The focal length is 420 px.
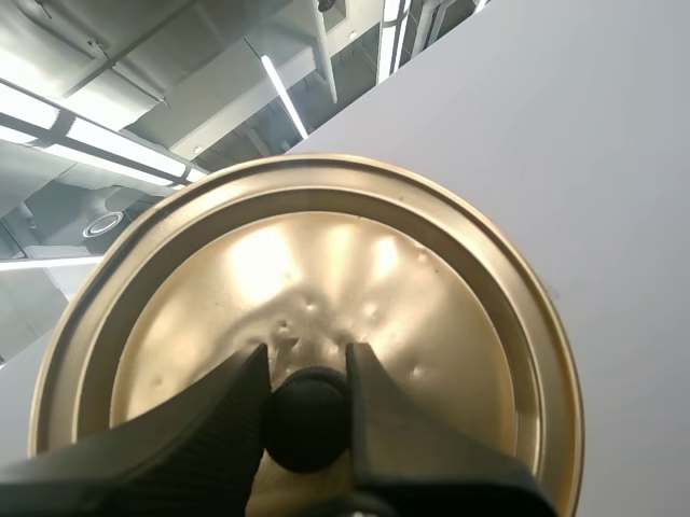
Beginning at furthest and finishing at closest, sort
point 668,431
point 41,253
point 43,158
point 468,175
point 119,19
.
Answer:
point 41,253 > point 43,158 > point 119,19 > point 468,175 > point 668,431

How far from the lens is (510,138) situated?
45.2 centimetres

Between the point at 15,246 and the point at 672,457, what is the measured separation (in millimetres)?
3220

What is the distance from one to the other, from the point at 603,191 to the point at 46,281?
10.133 feet

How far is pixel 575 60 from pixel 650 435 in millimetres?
383

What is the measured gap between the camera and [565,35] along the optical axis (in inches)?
18.56

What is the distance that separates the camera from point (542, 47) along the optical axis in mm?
473

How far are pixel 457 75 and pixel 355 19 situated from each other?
2924 mm

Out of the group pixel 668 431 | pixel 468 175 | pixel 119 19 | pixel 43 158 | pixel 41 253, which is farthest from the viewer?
pixel 41 253

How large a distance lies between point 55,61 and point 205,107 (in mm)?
1064

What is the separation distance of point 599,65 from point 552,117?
0.265ft

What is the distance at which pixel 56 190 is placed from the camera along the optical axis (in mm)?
2795

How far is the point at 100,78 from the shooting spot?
6.479 feet

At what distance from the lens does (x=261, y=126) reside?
356.9 centimetres

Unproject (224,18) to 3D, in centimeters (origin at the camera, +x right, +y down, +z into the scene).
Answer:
(-61.8, -115.3, 205.5)

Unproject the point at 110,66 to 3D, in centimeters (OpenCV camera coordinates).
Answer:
(-110.7, -86.1, 192.3)

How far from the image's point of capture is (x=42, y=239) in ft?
9.088

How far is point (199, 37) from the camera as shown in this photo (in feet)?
6.808

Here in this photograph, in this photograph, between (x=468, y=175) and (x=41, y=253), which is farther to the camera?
(x=41, y=253)

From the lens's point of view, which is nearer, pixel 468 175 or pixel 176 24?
pixel 468 175

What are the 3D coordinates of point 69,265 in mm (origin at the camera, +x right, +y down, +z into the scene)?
(-1860, 86, 2763)

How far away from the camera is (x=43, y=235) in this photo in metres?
2.785

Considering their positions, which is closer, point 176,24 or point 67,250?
point 176,24
